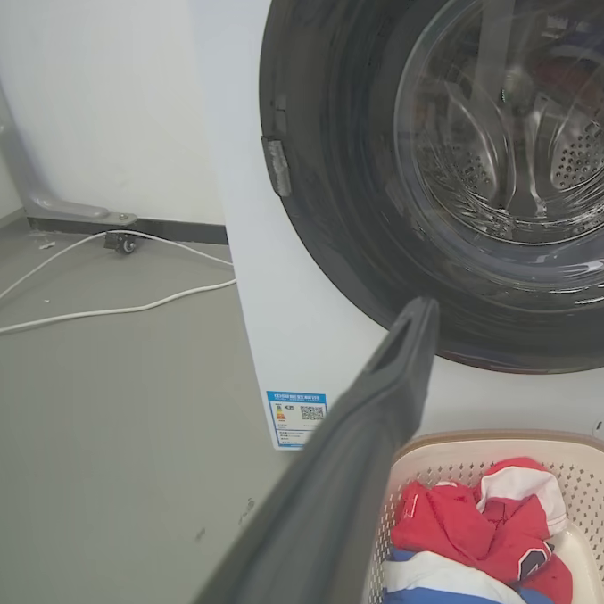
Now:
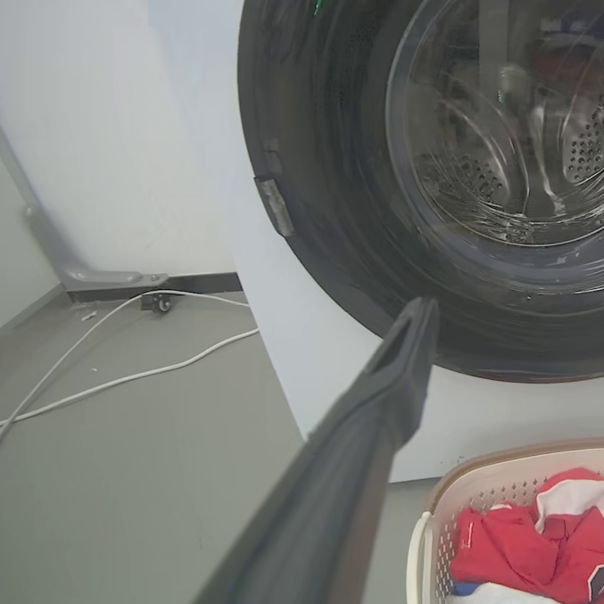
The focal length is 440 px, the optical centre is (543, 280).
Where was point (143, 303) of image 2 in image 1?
[106, 241]
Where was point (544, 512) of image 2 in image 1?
[487, 494]
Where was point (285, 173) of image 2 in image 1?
[290, 134]
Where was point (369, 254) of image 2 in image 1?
[359, 226]
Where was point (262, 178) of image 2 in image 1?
[269, 138]
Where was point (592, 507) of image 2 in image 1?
[532, 495]
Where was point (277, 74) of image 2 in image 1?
[301, 45]
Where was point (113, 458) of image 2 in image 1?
[58, 392]
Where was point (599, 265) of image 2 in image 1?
[572, 269]
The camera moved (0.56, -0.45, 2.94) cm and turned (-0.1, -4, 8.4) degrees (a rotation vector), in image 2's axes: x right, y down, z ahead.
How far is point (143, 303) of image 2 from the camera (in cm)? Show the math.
Same point in image 1: (106, 241)
Lens distortion: too large to triangulate
Depth by eye ≈ 96.1 cm
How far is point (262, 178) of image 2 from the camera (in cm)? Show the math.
Same point in image 1: (269, 138)
Lens distortion: small
Without the rotation = (269, 138) rotated by (0.1, 4, -8.4) degrees = (293, 181)
Shift in x = 293 − 262 = 31 px
Pixels from centre = 293 − 543 = -250 px
Depth = (focal length × move right − pixels from centre × move ahead) ÷ shift = (440 × 0.56 − (-250) × 2.94) ÷ 31 = (246.4 − (-735)) ÷ 31 = 981.4 ÷ 31 = 31.7 cm
